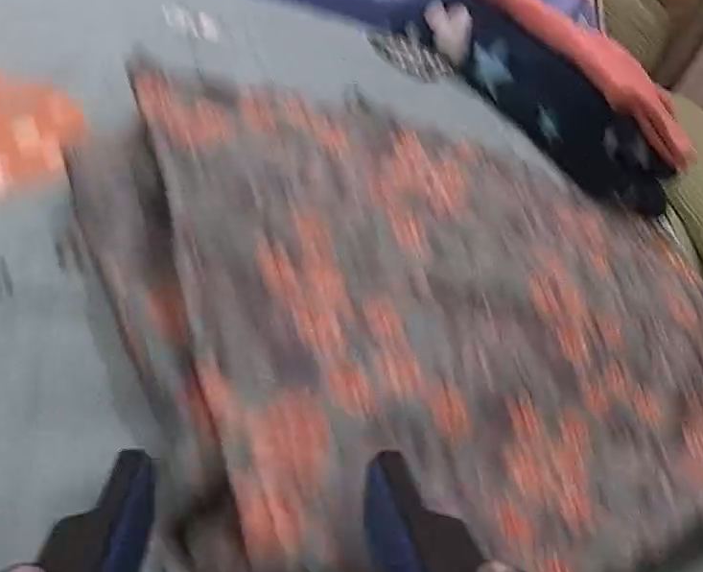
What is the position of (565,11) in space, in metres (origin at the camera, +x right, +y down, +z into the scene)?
(0.498, -0.611, 1.170)

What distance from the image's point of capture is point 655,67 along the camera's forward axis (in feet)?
5.18

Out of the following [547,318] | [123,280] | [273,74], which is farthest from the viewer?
[273,74]

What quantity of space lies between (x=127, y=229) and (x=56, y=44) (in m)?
0.21

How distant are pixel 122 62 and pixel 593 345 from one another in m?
0.31

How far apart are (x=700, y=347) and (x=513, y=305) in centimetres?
18.7

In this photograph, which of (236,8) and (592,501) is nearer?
(592,501)

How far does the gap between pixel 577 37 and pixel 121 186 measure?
435 millimetres

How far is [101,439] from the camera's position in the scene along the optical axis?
156 millimetres

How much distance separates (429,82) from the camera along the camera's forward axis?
1.677ft

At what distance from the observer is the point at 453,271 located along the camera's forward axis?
0.862ft

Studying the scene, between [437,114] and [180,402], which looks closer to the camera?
[180,402]

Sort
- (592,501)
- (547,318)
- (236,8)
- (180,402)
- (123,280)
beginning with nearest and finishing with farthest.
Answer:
(180,402) → (123,280) → (592,501) → (547,318) → (236,8)

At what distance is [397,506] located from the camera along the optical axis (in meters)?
0.10

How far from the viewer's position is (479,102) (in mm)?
545

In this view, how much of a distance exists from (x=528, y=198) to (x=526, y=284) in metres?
0.10

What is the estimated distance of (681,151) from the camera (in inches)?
21.07

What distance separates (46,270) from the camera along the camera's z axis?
0.19m

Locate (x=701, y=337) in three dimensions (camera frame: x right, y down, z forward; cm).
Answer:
(25.0, 3.2, 36.5)

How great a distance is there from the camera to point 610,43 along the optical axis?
0.63m

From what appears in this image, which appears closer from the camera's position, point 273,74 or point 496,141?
point 273,74

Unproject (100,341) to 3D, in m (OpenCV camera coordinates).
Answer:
(-0.081, 0.017, 0.179)

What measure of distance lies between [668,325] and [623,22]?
1330 millimetres
